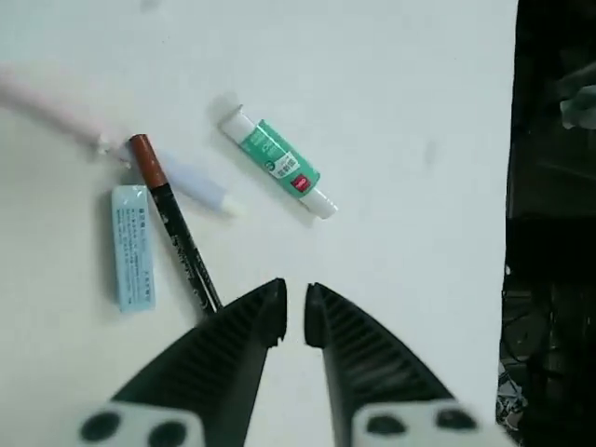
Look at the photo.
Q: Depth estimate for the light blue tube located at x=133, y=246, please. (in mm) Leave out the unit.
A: 215
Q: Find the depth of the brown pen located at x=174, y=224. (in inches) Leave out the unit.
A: 8.7
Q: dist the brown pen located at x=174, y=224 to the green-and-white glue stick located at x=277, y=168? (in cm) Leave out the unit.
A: 7.1
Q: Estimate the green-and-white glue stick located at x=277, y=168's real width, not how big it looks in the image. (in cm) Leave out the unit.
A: 2.2
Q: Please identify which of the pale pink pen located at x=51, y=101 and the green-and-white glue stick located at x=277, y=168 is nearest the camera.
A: pale pink pen
